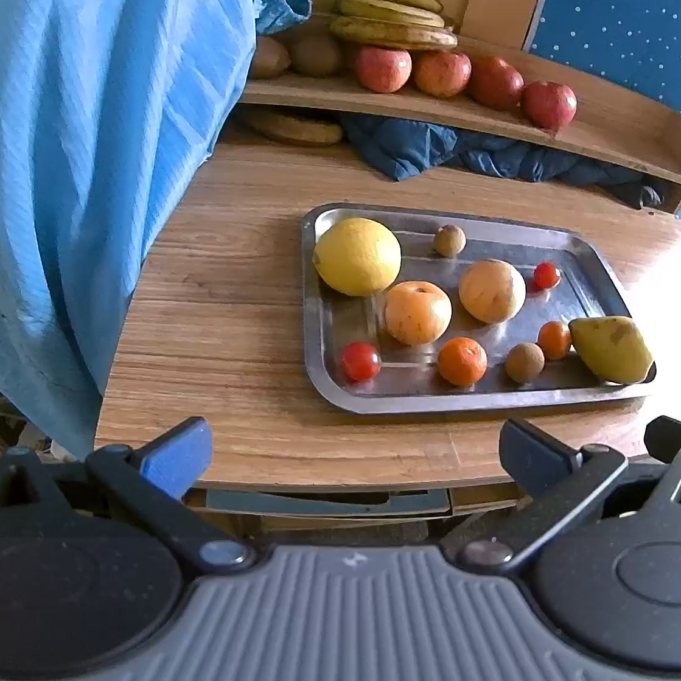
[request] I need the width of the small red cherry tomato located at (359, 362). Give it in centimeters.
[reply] 2.5 cm
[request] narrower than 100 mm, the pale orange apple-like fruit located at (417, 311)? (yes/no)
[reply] yes
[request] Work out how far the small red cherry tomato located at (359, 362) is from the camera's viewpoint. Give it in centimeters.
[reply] 27.9 cm
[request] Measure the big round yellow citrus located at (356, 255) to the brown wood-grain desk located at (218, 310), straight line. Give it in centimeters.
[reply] 10.5 cm
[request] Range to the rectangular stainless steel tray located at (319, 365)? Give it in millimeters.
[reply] 277 mm
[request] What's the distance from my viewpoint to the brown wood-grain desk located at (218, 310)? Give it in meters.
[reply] 0.310 m
